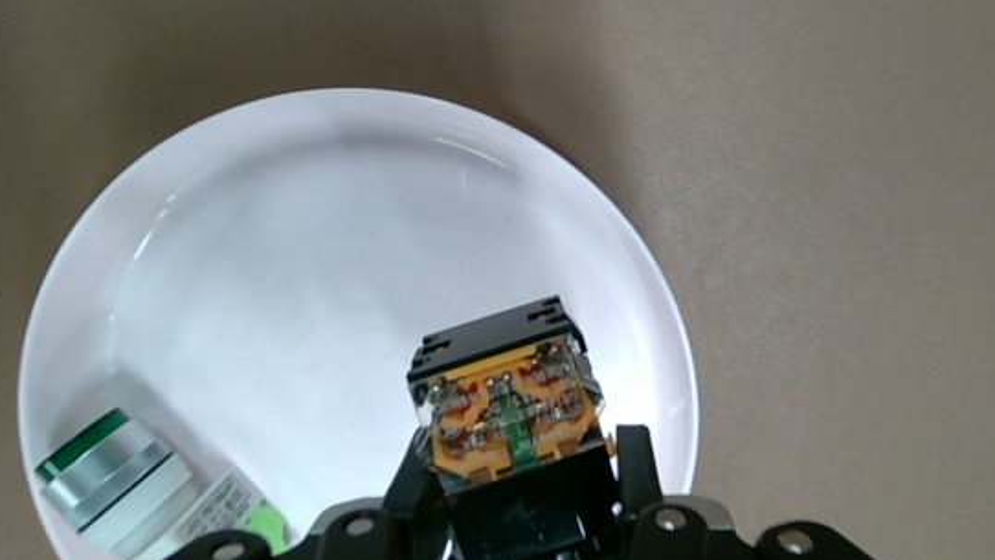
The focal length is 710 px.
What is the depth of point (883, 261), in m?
0.213
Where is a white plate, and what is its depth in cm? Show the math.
Location: (246, 294)
Edges: (27, 340), (659, 274)
Apparent size = √((659 - 27)² + (340 - 274)²) = 635 px
Physical size ≈ 17.1 cm
Distance from the camera = focal length × physical size / apparent size = 710 × 17.1 / 635 = 19.1 cm
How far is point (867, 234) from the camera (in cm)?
21.2
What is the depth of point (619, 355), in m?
0.207
